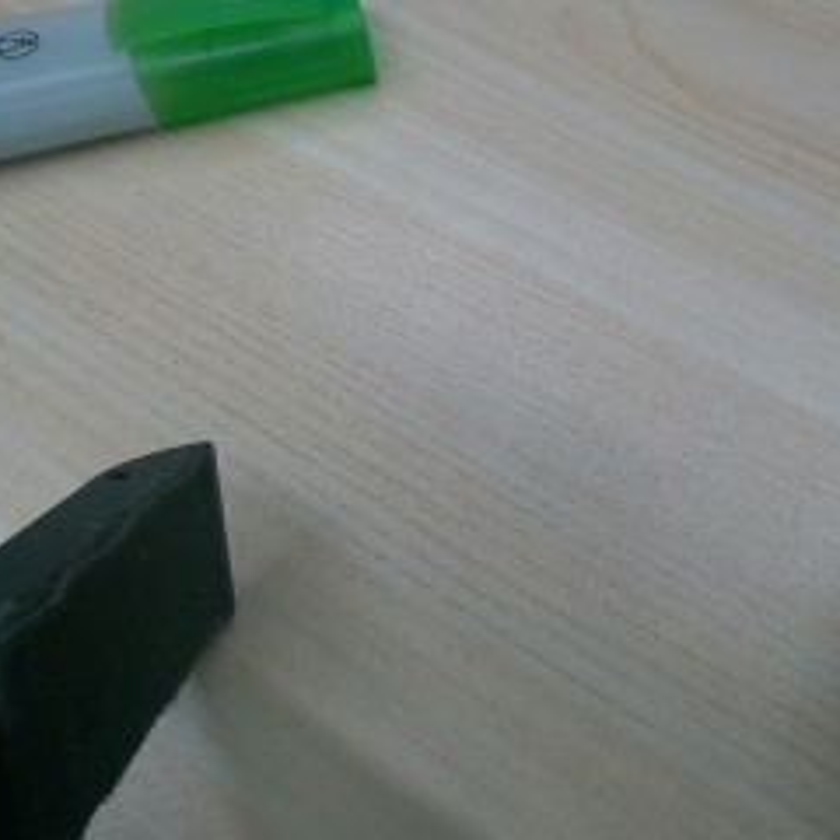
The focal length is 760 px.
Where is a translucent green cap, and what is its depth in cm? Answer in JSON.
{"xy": [232, 57], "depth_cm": 12.9}
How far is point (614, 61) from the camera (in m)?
0.144
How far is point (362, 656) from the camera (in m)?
0.095
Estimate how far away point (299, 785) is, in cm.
8.9
